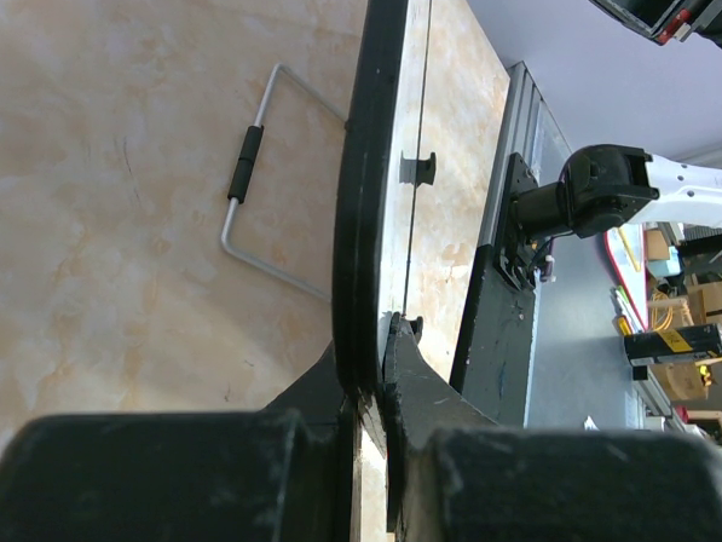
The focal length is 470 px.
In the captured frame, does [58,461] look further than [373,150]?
No

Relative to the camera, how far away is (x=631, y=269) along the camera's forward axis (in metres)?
0.95

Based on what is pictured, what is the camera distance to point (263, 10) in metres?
0.33

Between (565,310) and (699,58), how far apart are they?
420 mm

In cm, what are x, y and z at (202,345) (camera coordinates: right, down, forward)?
(-8.4, 4.0, 25.2)

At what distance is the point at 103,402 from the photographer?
211 mm

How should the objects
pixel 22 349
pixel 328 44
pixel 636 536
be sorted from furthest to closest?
pixel 328 44
pixel 22 349
pixel 636 536

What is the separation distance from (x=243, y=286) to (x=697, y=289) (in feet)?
13.37

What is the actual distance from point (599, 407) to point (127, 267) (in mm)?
677

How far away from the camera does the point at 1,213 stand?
19.6 centimetres

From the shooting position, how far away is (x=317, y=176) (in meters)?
0.34

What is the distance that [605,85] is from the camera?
2.434 feet

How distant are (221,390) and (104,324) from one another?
0.07 metres

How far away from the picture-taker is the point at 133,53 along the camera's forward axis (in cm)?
25.3

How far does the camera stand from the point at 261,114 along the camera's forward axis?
0.31 metres

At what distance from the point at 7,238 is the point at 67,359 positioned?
0.183 feet

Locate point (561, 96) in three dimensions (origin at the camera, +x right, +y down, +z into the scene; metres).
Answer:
(0.335, -0.292, 0.776)

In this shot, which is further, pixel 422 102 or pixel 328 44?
pixel 422 102

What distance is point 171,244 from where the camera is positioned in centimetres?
24.9

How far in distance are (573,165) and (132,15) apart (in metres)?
0.44

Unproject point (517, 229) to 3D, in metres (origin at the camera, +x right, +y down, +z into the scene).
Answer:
(0.188, -0.050, 0.565)

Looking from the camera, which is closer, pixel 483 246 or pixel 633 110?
pixel 483 246

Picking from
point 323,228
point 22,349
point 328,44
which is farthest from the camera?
point 328,44
